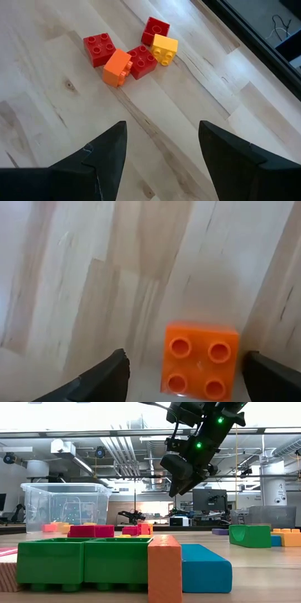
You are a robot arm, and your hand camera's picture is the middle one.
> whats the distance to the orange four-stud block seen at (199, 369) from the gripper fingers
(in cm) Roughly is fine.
2 centimeters.
